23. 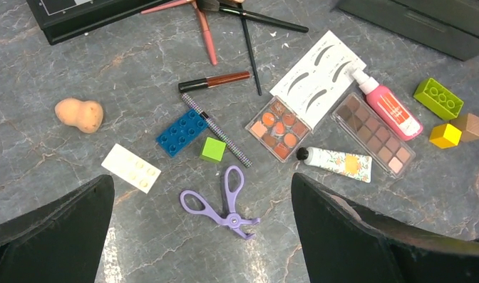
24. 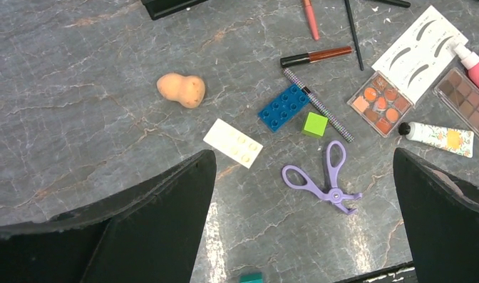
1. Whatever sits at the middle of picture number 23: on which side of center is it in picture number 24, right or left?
Right.
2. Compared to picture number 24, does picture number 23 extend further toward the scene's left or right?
Right.
